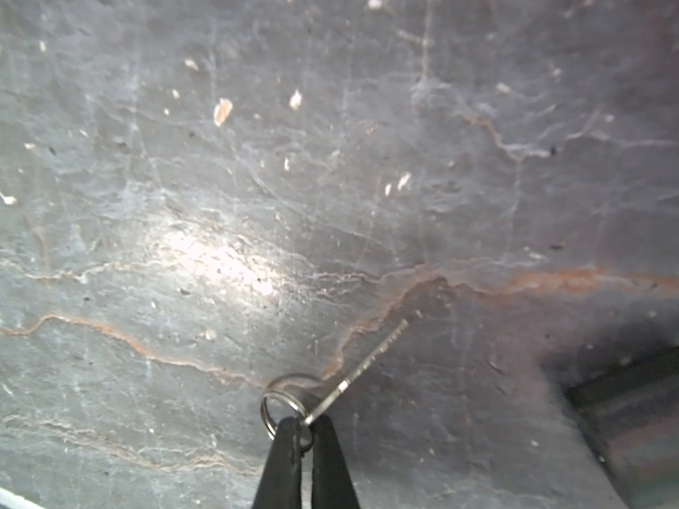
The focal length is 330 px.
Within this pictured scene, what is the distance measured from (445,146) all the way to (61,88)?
0.333 feet

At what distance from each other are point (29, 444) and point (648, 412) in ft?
0.629

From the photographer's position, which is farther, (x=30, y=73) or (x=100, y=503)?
(x=100, y=503)

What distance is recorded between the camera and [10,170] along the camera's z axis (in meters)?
0.089

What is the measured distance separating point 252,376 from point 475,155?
83mm

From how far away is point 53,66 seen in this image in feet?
0.266

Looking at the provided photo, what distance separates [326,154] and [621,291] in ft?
0.253

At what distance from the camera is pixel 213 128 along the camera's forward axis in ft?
0.271

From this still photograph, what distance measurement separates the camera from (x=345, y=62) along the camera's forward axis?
0.254ft

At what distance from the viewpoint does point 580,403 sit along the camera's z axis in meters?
0.085

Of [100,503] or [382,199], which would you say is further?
[100,503]

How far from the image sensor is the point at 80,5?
0.253 ft

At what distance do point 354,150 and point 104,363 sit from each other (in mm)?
102

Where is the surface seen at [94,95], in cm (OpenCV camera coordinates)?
(-6.6, -4.0, 8.2)

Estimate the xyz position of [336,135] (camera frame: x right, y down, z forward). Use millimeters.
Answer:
(-1, -27, 81)

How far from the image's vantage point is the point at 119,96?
0.269 feet

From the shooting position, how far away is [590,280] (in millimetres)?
86

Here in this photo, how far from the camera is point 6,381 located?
108 millimetres

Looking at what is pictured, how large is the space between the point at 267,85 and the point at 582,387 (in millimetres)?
104

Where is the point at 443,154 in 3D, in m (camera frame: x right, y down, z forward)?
(0.024, -0.022, 0.081)

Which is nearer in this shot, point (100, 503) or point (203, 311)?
point (203, 311)
